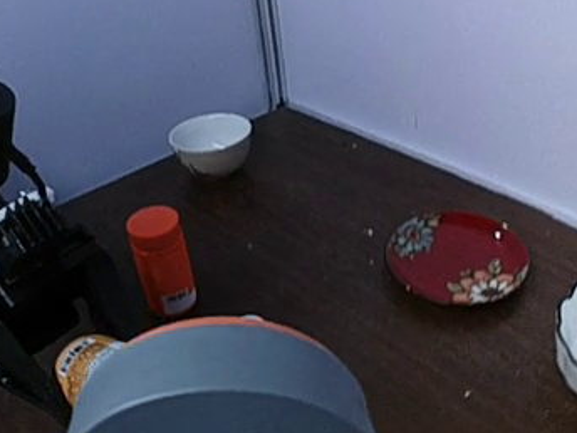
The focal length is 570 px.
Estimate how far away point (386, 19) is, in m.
0.768
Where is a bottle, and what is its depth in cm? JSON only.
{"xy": [156, 237], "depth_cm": 52.4}
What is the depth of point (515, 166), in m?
0.666
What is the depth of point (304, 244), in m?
0.652
